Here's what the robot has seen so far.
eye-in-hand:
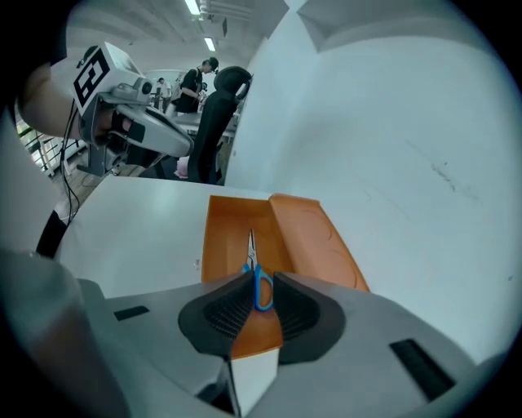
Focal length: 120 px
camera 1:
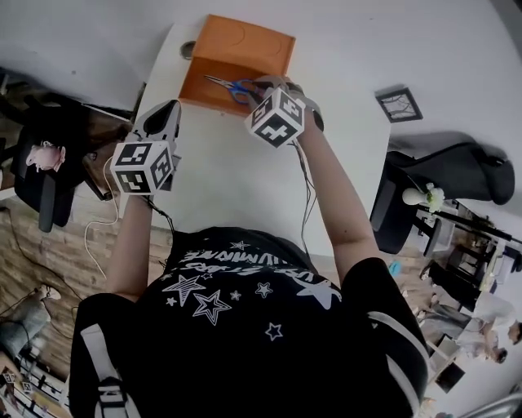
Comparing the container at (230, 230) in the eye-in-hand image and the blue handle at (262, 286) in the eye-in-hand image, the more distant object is the container.
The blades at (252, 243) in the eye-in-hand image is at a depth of 253 millimeters.
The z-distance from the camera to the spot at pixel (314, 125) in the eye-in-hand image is 353 millimeters.
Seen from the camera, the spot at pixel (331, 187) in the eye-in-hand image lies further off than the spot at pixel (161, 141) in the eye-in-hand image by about 190 millimeters.
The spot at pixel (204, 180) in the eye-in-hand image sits 869 millimeters from the camera.
